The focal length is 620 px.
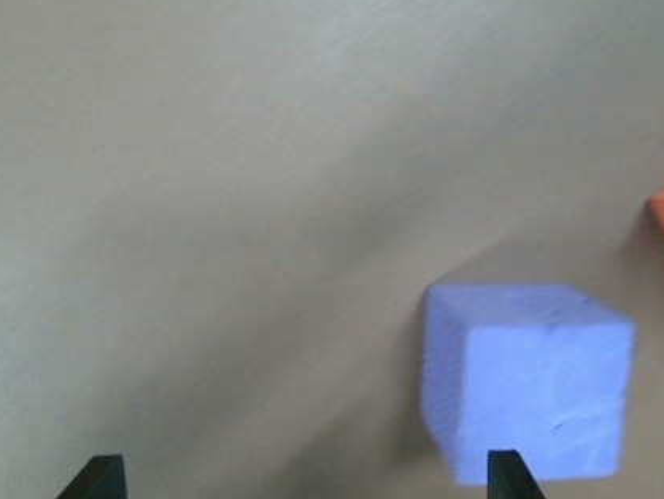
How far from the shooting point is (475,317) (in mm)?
219

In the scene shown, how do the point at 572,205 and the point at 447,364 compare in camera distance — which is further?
the point at 572,205

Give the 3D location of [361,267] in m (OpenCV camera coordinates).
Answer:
(0.013, 0.008, 0.259)

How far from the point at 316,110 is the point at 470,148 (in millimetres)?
65

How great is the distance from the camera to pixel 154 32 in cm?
23.7

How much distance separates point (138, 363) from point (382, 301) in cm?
10.5

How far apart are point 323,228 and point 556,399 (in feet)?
0.363

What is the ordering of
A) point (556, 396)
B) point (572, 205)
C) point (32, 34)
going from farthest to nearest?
point (572, 205), point (32, 34), point (556, 396)

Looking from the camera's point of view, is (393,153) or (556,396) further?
(393,153)

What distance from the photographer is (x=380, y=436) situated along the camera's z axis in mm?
274

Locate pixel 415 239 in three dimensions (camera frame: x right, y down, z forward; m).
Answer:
(0.035, -0.004, 0.258)

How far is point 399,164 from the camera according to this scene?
252mm

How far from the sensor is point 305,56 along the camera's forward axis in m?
0.242

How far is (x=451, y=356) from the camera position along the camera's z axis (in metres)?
0.223

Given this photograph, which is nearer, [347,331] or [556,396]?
[556,396]

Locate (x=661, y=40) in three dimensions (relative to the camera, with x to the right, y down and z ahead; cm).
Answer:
(13.7, -8.7, 24.9)

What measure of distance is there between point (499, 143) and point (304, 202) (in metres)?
0.085

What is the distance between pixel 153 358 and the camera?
0.857 feet

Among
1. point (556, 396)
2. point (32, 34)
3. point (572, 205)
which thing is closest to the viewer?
point (556, 396)

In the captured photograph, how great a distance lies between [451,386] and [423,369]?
46 millimetres

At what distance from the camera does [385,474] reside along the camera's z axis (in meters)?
0.277

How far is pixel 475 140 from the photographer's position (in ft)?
0.826

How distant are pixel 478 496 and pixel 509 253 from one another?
0.114 meters
